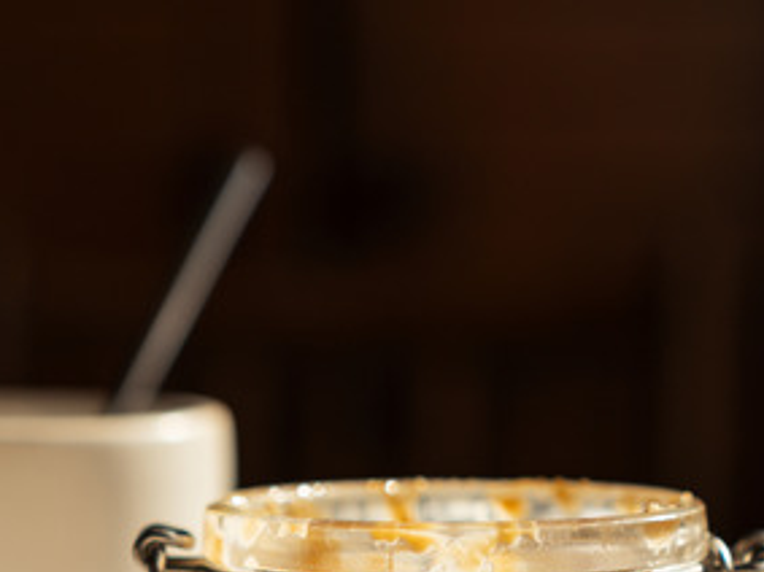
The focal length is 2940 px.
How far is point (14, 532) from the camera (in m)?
0.496
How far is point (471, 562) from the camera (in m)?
0.408
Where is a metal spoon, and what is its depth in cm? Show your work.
Pixel: (195, 279)
Edges: (120, 411), (263, 152)
Apparent size = √((263 - 120)² + (411 - 152)²) = 296 px
Real size ≈ 5.4 cm
Depth = focal length · real size / apparent size = 2940 · 5.4 / 296 = 53.6 cm
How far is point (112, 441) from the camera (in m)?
0.499
